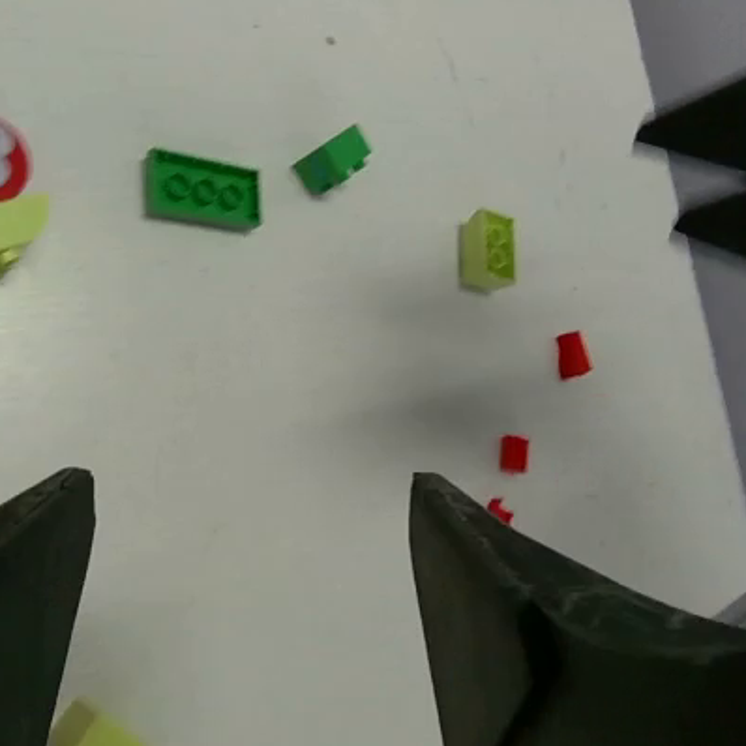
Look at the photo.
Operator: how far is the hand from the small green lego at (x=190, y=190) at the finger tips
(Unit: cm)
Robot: roughly 26.6 centimeters
